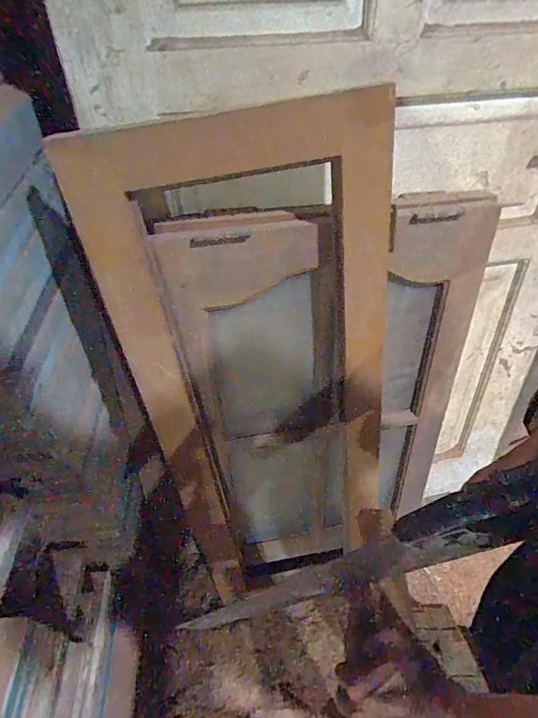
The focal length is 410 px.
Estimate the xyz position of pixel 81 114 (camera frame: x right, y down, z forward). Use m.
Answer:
(-0.242, -0.316, 0.535)

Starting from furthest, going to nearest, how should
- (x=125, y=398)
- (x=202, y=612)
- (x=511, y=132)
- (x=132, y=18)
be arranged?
(x=202, y=612)
(x=125, y=398)
(x=511, y=132)
(x=132, y=18)

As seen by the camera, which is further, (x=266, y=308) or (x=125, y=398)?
(x=125, y=398)

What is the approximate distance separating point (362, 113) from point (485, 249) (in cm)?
33.7

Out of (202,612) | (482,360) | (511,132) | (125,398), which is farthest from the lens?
(202,612)

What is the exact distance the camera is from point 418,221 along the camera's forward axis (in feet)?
2.092

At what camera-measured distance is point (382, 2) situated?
547 mm

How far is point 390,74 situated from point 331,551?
106.5 centimetres

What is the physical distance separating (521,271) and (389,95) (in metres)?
0.519

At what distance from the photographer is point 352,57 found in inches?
22.59

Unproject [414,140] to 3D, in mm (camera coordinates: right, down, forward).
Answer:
(231, -346, 653)

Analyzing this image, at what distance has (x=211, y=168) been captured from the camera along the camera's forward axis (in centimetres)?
52.6

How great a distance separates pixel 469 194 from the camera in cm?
69.8

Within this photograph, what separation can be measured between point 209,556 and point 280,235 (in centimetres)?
83.5

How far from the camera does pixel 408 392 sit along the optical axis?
87.9 centimetres

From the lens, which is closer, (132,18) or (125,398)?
(132,18)

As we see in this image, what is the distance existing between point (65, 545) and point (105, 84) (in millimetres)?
847

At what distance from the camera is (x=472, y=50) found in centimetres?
59.5

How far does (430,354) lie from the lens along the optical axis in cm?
83.4

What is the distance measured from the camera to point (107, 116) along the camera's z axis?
54.4 centimetres

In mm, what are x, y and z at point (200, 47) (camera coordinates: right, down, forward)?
(-86, -389, 516)

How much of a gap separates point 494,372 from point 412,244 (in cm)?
50.7

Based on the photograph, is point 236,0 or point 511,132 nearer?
point 236,0
